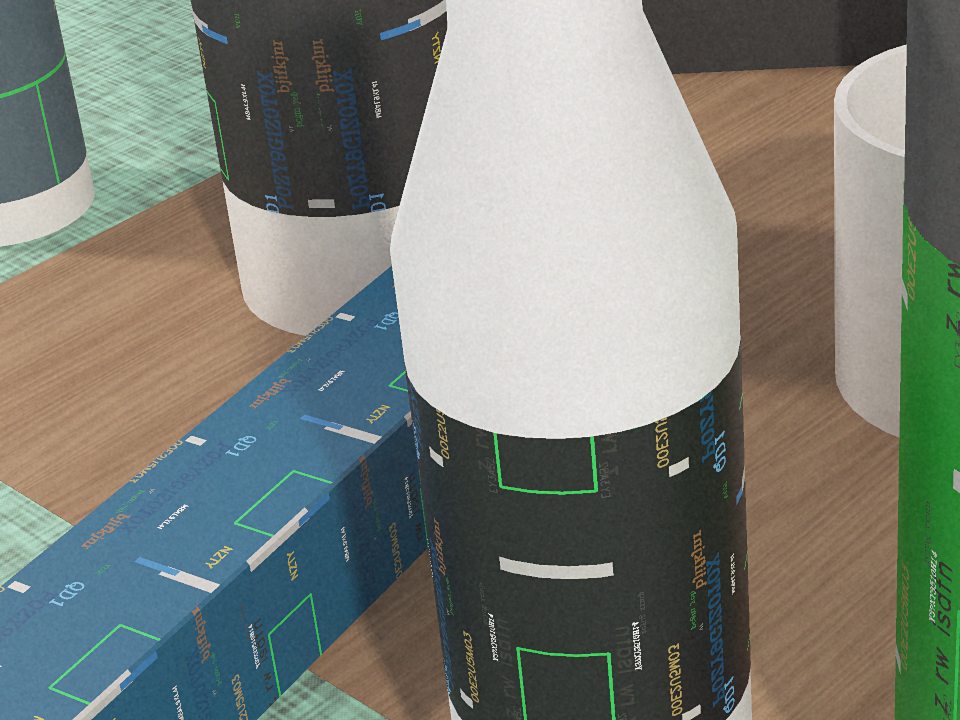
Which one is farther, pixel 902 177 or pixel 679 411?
pixel 902 177

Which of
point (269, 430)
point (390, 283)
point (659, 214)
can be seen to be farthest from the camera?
point (390, 283)

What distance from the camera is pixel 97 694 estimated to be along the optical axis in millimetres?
424

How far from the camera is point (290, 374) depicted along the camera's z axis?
0.52 m

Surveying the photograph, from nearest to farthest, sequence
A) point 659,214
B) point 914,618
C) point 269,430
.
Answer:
1. point 659,214
2. point 914,618
3. point 269,430

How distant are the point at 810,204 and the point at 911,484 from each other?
303 mm

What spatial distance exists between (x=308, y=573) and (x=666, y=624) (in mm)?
122

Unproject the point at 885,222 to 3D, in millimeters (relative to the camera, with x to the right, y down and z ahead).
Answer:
(98, -33, 514)

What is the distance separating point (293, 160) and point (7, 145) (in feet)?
0.41

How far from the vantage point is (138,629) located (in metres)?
0.44

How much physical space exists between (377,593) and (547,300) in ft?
0.59

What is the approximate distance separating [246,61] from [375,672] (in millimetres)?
178

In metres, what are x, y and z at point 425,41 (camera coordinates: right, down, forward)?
(-0.015, -0.086, 0.572)

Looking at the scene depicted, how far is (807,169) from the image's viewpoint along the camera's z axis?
67.1 cm

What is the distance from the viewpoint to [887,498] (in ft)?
1.71

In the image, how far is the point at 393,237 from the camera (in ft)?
1.20

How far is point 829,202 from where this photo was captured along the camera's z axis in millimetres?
651

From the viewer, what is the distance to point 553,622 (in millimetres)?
375

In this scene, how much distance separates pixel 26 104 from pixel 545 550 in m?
0.35

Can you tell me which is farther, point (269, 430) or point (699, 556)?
point (269, 430)

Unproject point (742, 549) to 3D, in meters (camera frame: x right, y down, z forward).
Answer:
(0.049, 0.035, 0.391)

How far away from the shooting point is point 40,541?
0.54 m
